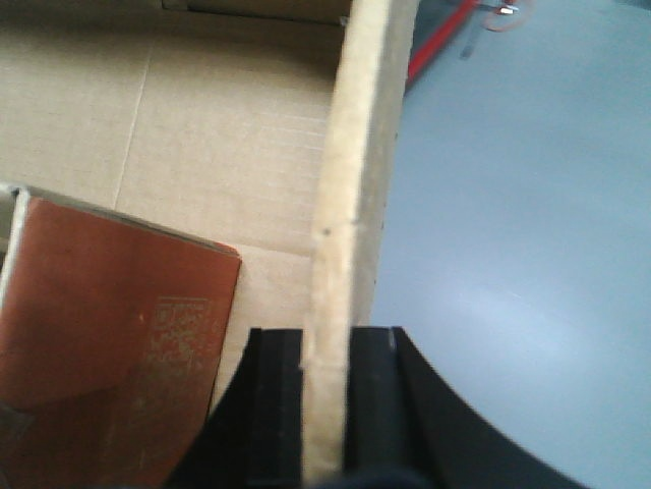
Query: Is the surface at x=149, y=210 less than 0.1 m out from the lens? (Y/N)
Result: N
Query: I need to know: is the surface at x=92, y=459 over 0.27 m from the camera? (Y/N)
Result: N
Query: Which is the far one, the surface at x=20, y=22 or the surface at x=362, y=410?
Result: surface at x=20, y=22
